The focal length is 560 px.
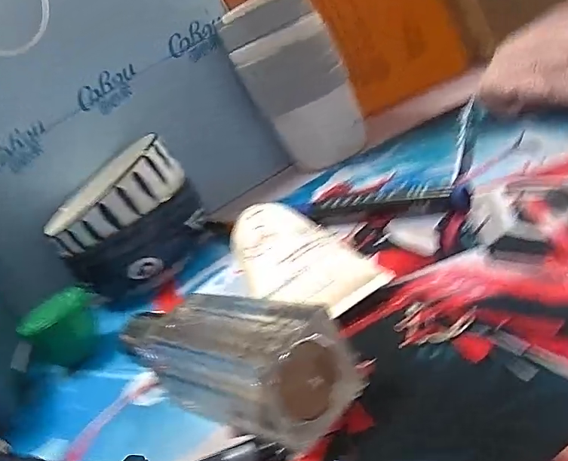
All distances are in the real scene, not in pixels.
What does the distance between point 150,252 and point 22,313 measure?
0.536 feet

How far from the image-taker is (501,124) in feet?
1.22

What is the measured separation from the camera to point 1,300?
372 millimetres

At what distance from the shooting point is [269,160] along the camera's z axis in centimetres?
50.4

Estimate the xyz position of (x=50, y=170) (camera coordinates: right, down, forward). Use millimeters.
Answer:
(-189, -55, 437)

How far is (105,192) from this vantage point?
0.35 meters

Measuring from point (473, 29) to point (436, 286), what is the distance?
15.34 inches

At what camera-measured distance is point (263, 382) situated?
0.571 ft

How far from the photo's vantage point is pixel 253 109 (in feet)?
1.61

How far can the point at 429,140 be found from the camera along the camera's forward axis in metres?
0.41

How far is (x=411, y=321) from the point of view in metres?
0.22

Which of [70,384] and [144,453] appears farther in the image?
[70,384]

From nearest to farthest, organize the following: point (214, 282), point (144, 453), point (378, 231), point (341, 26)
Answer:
point (144, 453) → point (378, 231) → point (214, 282) → point (341, 26)

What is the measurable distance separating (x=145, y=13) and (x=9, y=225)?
0.21 m

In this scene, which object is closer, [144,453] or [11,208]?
[144,453]

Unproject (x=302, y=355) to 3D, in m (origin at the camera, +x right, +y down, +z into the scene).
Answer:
(0.006, 0.041, 0.182)

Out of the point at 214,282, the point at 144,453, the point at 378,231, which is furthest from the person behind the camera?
the point at 214,282

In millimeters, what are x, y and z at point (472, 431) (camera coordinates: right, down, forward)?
(59, 59, 158)

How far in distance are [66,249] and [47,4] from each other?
8.32 inches

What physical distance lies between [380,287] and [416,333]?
3.5cm

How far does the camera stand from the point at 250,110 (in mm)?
490

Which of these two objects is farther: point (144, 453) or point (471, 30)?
point (471, 30)

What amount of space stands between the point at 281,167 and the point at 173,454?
335mm
